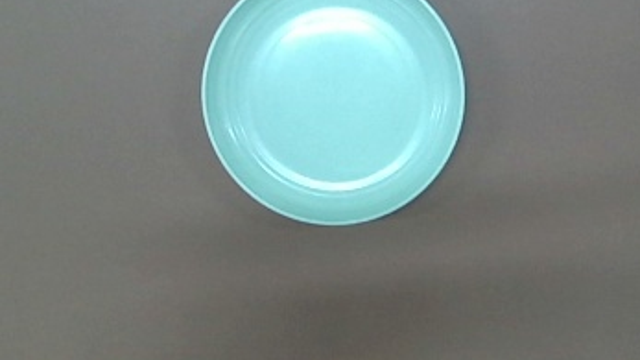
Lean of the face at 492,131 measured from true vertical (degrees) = 90°
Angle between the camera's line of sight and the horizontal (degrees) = 78°
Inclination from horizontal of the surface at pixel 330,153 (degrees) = 2°
